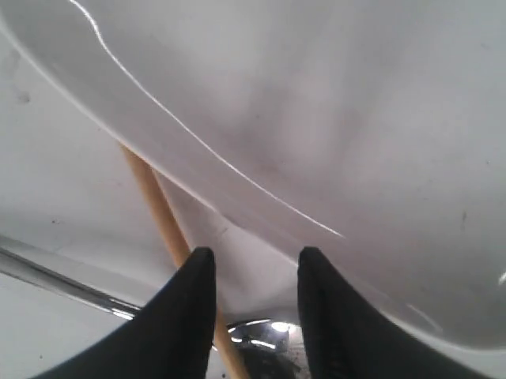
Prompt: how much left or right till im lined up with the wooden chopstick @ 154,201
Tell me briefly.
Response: Maybe 39 mm left.

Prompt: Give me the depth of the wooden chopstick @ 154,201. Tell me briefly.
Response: Roughly 148 mm.

